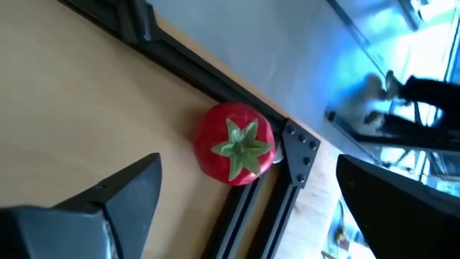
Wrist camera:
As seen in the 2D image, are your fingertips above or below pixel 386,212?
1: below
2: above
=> 2
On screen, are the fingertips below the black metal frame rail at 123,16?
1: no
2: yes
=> 2
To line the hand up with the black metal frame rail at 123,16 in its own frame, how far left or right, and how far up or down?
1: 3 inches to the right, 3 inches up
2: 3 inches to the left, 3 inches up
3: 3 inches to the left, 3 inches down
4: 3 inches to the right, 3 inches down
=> 2
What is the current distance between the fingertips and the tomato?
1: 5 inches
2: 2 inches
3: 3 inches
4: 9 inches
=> 3
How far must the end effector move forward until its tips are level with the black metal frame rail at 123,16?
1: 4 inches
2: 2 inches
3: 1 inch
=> 1
